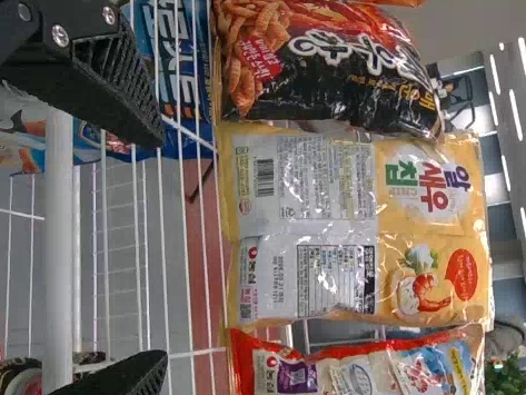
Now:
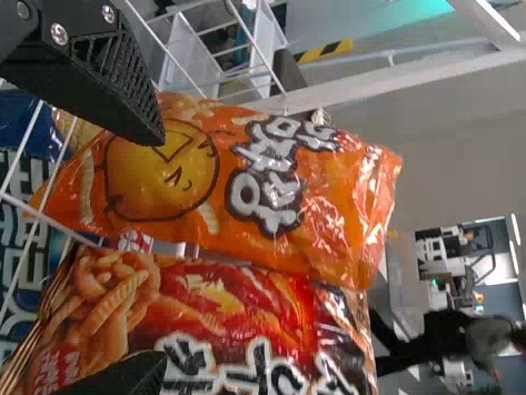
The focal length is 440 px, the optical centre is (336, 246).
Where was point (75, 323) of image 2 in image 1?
[249, 26]
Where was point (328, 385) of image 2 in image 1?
[406, 61]
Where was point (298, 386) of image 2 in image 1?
[391, 57]
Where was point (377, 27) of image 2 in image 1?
out of view
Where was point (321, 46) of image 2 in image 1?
out of view
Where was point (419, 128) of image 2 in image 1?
out of view
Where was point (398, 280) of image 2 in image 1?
hidden
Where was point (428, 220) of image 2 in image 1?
hidden
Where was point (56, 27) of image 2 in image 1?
on the gripper
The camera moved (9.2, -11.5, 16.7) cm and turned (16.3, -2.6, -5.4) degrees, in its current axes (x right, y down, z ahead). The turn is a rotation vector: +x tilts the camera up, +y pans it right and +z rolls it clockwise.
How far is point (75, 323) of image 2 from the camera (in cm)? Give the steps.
Match in image 1: (249, 26)
Lens distortion: small
Without the rotation = (249, 26) rotated by (-16.3, 2.6, 5.4) degrees = (290, 162)
Parallax in x = 290 - 75 = 215 px
Pixels from centre = 290 - 336 = -46 px
Depth = (focal length · move right - pixels from centre · move ahead) / parallax = (440 · 9.2 - (-46) · 16.7) / 215 = (4048 - (-768.2)) / 215 = 4816.2 / 215 = 22.4 cm
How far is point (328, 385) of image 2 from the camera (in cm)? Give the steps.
Match in image 1: (406, 61)
Lens distortion: small
Without the rotation = (406, 61) rotated by (-16.3, 2.6, 5.4) degrees = (431, 202)
Parallax in y = 202 - 385 = -183 px
Pixels from centre = 202 - 246 = -44 px
Depth = (focal length · move down - pixels from centre · move ahead) / parallax = (440 · (-11.5) - (-44) · 16.7) / (-183) = (-5060 - (-734.8)) / (-183) = -4325.2 / (-183) = 23.6 cm
